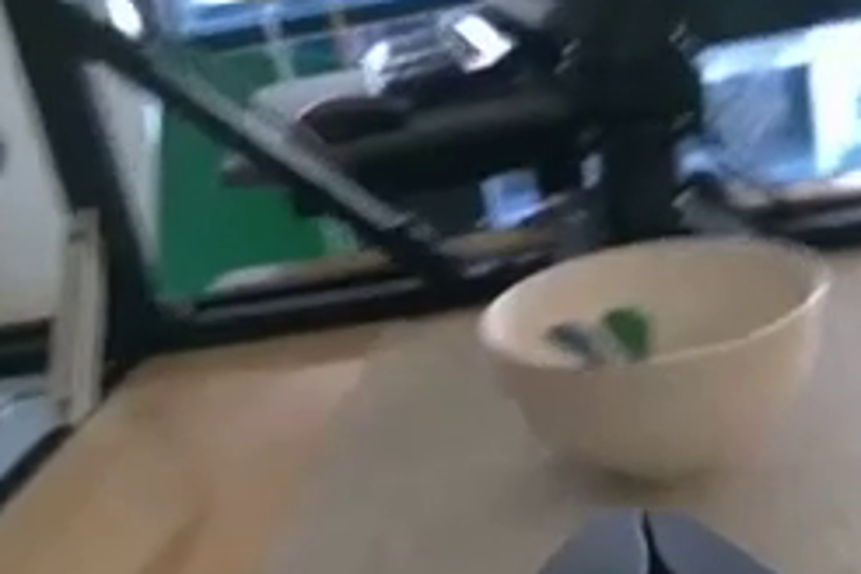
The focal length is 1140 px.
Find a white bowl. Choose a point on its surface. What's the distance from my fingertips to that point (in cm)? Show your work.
Where the fingertips would meet: at (652, 552), depth ≈ 10.9 cm
White bowl: at (670, 418), depth ≈ 44.7 cm
Ahead = object depth - fingertip depth = 44.7 - 10.9 = 33.8 cm
Right of the fingertips ≈ 4.0 cm
Down from the fingertips ≈ 0.5 cm
Straight-line distance = √(ahead² + right² + down²) = √(33.8² + 4.0² + 0.5²) = 34.0 cm
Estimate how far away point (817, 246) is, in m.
0.754
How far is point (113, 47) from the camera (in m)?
0.737
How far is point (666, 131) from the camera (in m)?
0.724
